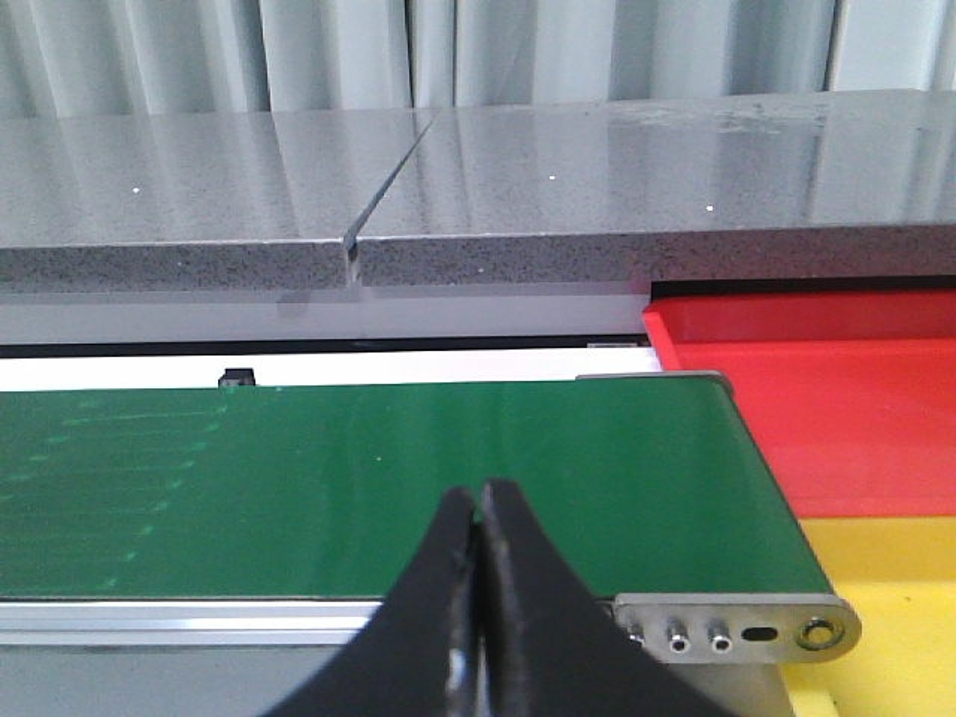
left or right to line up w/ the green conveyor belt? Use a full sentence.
Horizontally, the green conveyor belt is offset from the gripper to the left.
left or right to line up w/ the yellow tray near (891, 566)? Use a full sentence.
Horizontally, the yellow tray is offset from the gripper to the right.
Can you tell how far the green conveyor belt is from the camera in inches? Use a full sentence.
The green conveyor belt appears at a camera distance of 12.3 inches.
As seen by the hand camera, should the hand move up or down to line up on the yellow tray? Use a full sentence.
In the camera picture, the jaws need to travel toward the yellow tray by going down.
